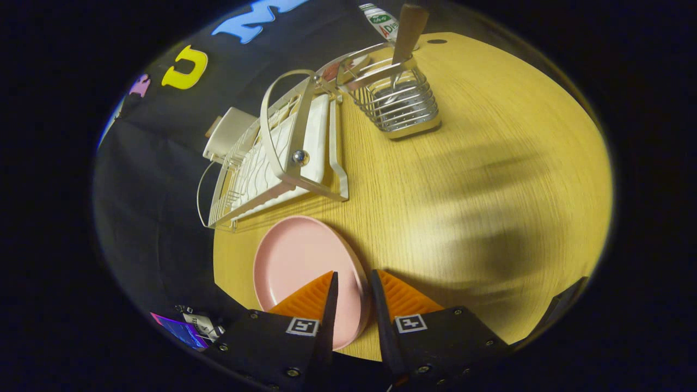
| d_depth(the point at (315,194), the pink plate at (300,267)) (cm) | 4 |
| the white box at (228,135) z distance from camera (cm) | 42 |
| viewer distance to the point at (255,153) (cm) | 43 |
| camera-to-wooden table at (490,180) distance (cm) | 12 |
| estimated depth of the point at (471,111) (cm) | 15 |
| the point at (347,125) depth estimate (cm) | 26 |
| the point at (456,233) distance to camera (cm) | 13 |
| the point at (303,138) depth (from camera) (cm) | 17 |
